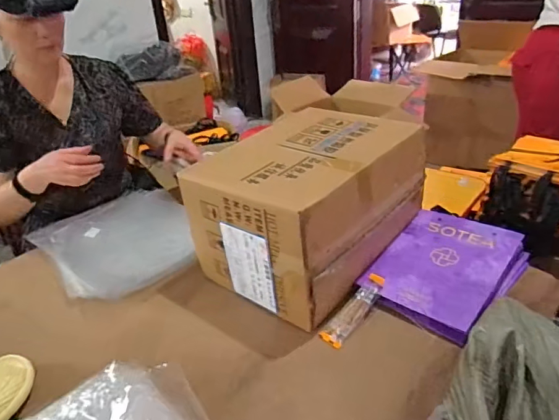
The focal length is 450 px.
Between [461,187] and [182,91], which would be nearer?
[461,187]

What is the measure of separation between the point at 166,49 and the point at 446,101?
1569 millimetres

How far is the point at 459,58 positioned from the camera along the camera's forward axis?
2.44 metres

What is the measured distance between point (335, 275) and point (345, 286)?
48 millimetres

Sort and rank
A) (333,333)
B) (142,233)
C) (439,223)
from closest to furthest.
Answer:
(333,333) → (439,223) → (142,233)

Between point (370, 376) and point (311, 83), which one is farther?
point (311, 83)

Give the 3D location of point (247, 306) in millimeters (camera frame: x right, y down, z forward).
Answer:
(-59, 176, 820)

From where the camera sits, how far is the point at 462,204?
1061 mm

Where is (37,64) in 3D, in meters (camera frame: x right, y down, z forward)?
(-0.559, -0.335, 1.035)

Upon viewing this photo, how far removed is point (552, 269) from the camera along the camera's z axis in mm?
1161

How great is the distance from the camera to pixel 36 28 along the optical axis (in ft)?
3.22

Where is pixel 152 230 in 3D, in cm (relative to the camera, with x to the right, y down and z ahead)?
(-28.7, 4.7, 101.1)

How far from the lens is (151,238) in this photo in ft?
3.23

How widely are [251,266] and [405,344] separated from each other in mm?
277

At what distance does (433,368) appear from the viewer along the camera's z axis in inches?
26.51

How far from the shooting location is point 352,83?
227.1 cm

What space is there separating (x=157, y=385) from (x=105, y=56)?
2392 millimetres

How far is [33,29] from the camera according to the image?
982mm

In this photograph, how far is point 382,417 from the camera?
612 millimetres

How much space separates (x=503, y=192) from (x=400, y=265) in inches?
21.34

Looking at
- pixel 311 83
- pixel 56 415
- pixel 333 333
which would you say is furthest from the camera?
pixel 311 83

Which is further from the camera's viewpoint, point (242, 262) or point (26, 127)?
point (26, 127)

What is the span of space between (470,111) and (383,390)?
6.155 ft
